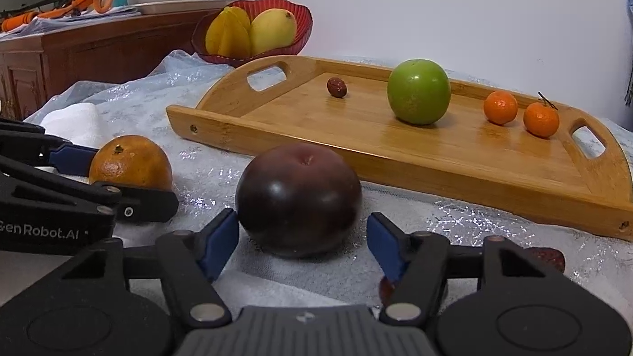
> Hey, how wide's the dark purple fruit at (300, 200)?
6.1 cm
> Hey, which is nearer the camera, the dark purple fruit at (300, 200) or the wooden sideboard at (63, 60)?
the dark purple fruit
